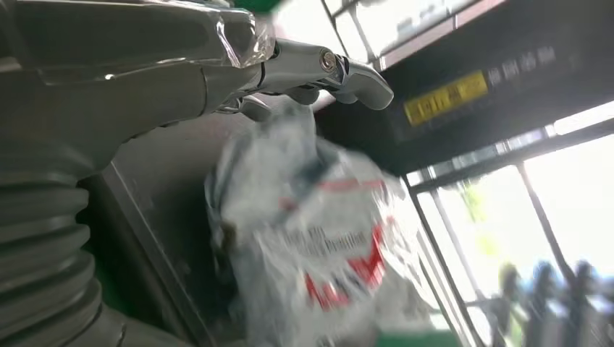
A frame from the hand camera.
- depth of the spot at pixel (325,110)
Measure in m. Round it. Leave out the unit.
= 0.39
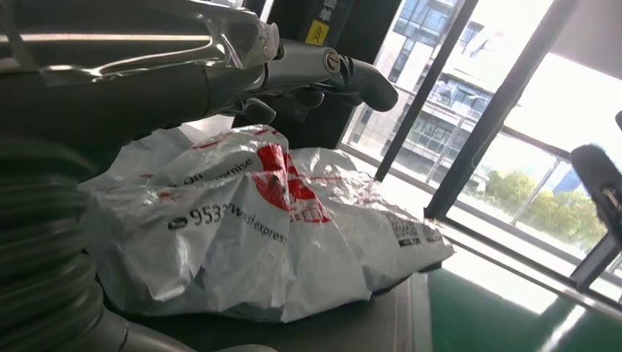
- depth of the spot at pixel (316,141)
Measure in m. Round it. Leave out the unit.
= 0.37
